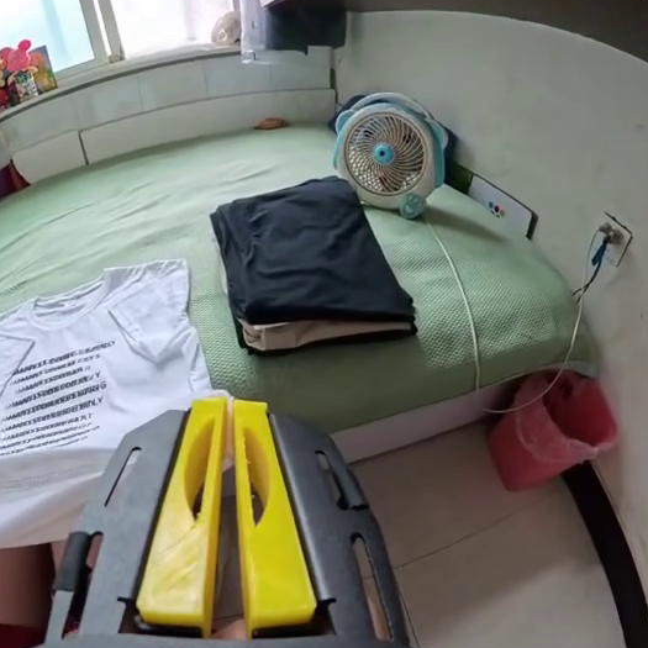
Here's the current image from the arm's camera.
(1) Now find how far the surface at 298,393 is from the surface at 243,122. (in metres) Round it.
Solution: roughly 1.72 metres
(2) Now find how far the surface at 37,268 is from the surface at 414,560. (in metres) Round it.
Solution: roughly 1.29 metres
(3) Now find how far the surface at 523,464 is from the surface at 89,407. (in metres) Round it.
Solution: roughly 1.04 metres
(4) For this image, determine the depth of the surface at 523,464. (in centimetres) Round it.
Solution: roughly 84 centimetres
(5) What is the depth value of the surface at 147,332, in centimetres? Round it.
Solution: roughly 57 centimetres
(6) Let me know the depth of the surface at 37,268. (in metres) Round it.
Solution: roughly 0.74 metres
